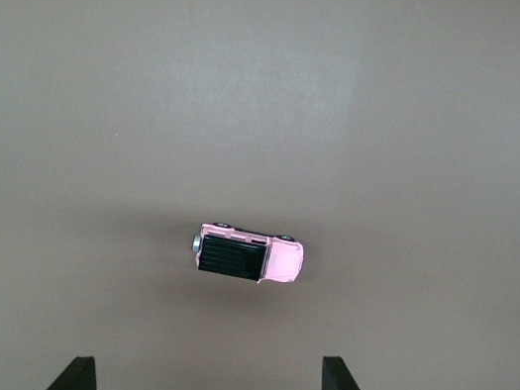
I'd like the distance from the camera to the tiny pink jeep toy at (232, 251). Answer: 42.9 centimeters.
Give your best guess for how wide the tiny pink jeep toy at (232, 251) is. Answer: 5.5 centimeters.
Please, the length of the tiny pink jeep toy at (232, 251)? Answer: 12.9 centimeters.
